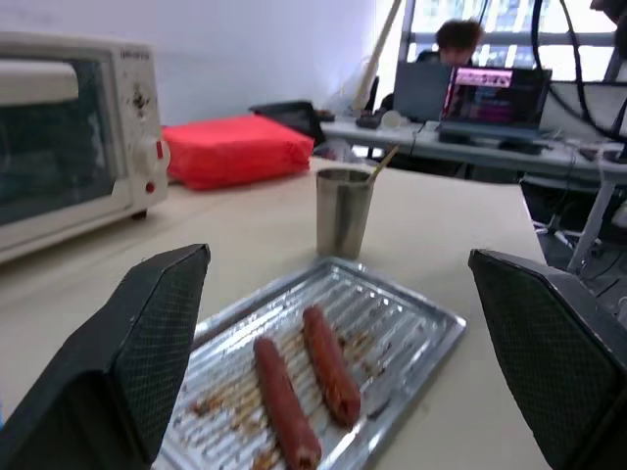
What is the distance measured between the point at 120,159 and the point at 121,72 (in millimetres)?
89

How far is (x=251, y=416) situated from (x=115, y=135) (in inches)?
12.89

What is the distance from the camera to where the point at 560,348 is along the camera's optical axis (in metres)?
0.066

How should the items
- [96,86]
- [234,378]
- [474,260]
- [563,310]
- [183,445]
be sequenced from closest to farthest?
[563,310] → [474,260] → [183,445] → [234,378] → [96,86]

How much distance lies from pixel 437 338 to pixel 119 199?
1.176 feet

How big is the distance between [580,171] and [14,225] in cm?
143.0

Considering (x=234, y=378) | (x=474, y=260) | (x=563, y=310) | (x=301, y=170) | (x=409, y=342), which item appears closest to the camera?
(x=563, y=310)

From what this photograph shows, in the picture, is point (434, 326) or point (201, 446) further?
point (434, 326)

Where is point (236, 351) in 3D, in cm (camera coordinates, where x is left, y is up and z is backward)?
(5.3, -8.0, -27.0)

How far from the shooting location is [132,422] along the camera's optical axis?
0.062 meters

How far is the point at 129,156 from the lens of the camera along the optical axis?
424 mm

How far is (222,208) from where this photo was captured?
1.775ft

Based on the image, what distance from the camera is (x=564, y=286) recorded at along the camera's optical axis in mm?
72

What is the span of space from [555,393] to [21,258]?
46.0 centimetres

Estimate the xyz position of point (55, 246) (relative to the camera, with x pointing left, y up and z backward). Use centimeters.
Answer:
(27.5, -0.9, -40.8)

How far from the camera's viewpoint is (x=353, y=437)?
0.701 ft

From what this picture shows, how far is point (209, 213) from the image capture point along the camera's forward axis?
514 mm

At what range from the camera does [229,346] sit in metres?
0.274

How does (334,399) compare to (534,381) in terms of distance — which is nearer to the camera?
(534,381)

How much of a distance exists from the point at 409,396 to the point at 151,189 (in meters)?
0.377

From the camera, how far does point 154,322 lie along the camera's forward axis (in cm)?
6.7

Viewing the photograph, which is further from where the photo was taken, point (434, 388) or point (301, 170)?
point (301, 170)

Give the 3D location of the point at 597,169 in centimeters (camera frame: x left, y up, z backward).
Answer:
(-89.8, 21.4, -119.8)
